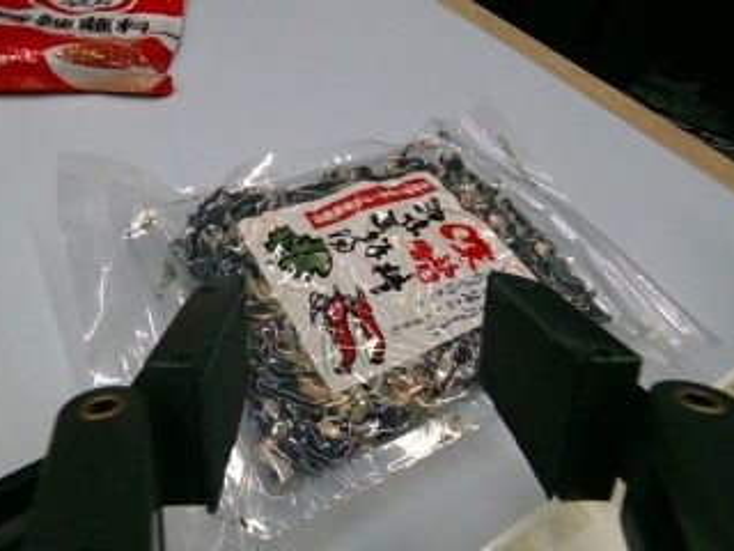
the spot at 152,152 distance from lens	29.0 cm
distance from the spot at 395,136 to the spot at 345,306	15.6 cm
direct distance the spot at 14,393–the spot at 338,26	37.5 cm
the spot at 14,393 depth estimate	18.8 cm
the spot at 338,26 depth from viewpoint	42.8 cm
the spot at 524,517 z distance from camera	19.1 cm
